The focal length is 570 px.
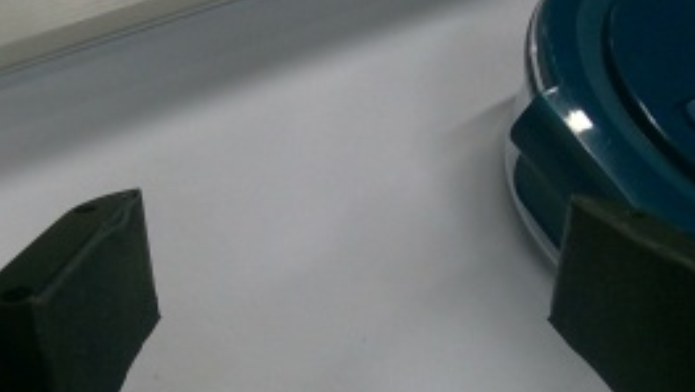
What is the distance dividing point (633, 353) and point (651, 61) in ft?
0.371

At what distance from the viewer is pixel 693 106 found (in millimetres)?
163

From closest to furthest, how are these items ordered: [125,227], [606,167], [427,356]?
[125,227] < [606,167] < [427,356]

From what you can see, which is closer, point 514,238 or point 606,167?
point 606,167

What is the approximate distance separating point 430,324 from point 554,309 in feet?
0.284

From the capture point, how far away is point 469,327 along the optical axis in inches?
7.62

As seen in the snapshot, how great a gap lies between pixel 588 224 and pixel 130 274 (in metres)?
0.078

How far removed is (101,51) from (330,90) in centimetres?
9.4

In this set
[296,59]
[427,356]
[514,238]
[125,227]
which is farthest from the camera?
[296,59]

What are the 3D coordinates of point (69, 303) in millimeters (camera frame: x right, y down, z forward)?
(-38, 15, 75)

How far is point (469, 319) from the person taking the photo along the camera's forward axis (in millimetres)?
195

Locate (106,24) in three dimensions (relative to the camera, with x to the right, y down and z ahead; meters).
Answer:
(-0.095, -0.067, 0.226)

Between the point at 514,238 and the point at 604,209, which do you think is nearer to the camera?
the point at 604,209

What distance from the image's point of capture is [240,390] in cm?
16.8

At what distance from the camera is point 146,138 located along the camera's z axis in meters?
0.212

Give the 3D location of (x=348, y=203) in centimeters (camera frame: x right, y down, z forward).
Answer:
(0.0, 0.3, 21.3)

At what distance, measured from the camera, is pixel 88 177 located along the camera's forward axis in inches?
7.82

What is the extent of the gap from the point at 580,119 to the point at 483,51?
0.125m

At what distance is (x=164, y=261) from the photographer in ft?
0.612

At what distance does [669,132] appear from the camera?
0.156 metres

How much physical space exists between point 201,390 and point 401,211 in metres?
0.096

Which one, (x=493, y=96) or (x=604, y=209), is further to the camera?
(x=493, y=96)

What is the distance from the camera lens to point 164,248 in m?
0.189
